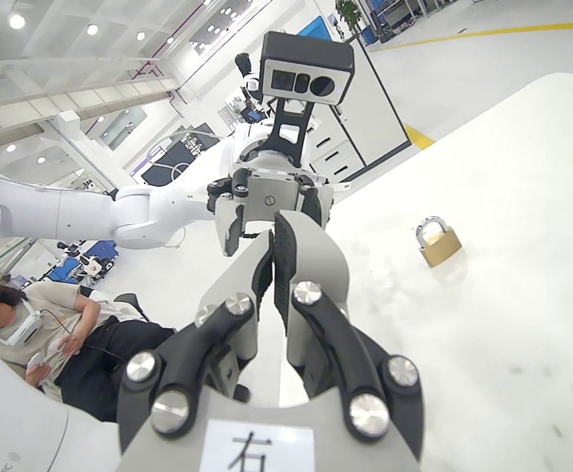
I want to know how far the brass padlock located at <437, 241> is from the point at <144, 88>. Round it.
About 6.5m
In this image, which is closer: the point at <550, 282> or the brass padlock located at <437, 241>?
The point at <550, 282>
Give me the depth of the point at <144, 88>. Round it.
About 5.2m
